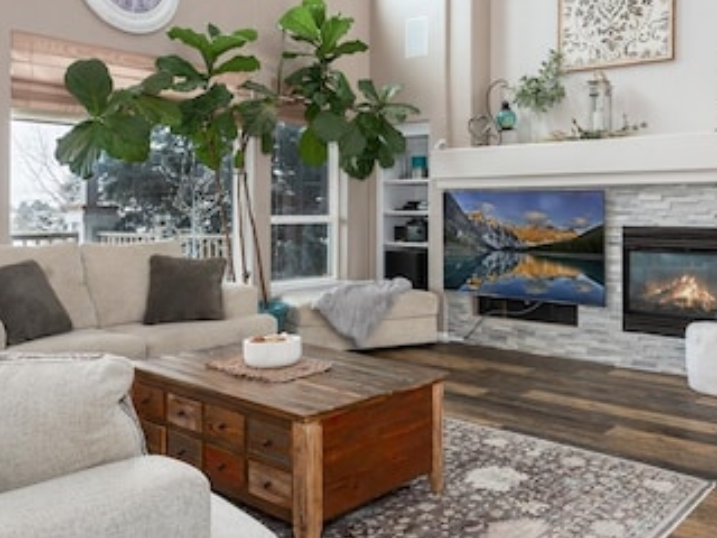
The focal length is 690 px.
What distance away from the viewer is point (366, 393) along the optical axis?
2.55m

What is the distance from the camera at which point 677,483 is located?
2810mm

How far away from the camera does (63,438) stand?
1337 mm

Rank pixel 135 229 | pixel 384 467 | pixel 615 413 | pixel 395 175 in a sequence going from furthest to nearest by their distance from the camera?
1. pixel 395 175
2. pixel 135 229
3. pixel 615 413
4. pixel 384 467

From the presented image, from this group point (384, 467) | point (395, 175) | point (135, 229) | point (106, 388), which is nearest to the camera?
point (106, 388)

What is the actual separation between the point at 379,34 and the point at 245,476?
4.94m

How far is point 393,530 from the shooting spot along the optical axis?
255cm

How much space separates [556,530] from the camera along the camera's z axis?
2483 millimetres

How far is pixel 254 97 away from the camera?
222 inches

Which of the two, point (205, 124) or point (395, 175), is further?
point (395, 175)

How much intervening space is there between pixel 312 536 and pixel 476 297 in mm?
3748

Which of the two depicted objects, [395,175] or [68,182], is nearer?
[68,182]

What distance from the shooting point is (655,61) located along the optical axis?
15.8 ft

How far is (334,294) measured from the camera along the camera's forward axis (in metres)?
5.48

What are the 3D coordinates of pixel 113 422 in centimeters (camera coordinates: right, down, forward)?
(-44, 28, 138)

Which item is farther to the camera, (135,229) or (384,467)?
(135,229)

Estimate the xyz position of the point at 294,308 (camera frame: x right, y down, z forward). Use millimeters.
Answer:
(-456, 277, 5363)

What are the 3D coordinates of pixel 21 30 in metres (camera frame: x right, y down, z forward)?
(-2.12, -1.54, 4.54)

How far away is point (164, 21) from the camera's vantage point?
17.0 ft

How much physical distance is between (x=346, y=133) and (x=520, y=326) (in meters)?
2.10

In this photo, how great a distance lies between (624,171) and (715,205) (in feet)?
2.16

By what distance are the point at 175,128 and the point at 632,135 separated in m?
3.31

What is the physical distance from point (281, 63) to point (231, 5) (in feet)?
2.02
